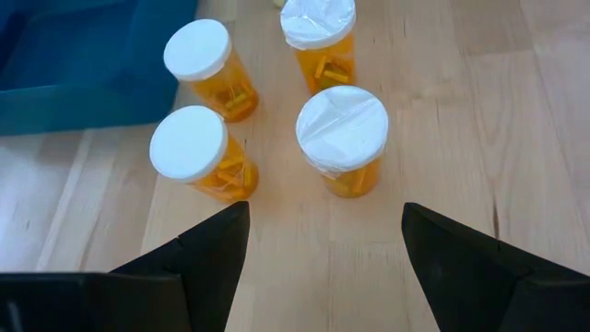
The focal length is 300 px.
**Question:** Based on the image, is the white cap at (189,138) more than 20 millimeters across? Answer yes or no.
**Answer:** yes

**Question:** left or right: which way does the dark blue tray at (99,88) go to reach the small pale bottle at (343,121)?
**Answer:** right

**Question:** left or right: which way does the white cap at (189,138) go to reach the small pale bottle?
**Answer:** right

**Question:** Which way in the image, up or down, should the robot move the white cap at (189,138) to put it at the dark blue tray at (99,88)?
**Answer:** up

